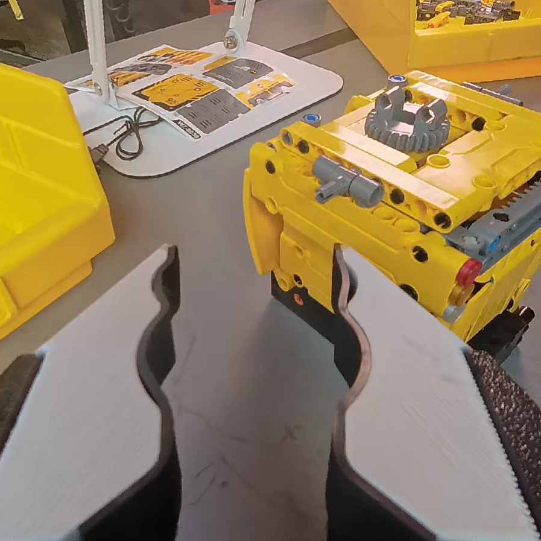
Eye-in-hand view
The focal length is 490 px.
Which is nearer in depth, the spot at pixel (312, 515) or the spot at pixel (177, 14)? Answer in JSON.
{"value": "spot at pixel (312, 515)"}
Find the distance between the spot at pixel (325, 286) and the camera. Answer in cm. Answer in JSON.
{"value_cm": 20.2}
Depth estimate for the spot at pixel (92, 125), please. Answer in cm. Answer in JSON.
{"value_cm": 39.7}
